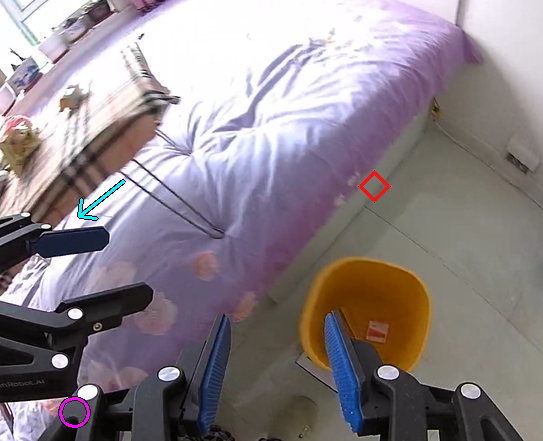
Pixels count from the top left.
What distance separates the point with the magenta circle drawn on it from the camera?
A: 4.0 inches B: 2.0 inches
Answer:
B: 2.0 inches
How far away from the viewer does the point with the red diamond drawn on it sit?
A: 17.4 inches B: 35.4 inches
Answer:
B: 35.4 inches
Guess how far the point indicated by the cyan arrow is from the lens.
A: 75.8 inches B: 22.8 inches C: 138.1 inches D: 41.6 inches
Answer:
B: 22.8 inches
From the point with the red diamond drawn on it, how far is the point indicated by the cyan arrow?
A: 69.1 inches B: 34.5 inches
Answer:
B: 34.5 inches
